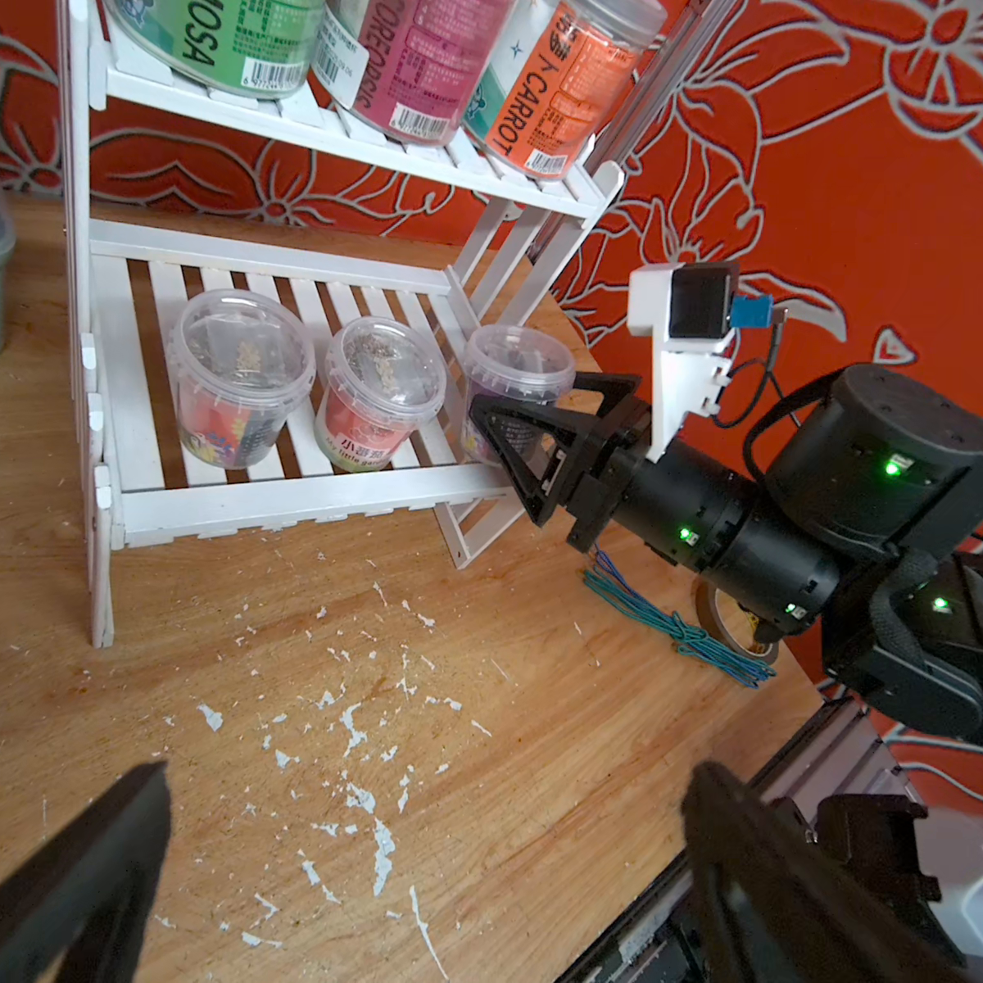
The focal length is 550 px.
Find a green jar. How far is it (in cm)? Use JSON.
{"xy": [234, 43], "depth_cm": 21.0}
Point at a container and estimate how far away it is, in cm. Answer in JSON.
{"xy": [240, 353], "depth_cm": 27.3}
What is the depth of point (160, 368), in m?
0.328
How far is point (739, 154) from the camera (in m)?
0.696
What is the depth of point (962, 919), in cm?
34.3
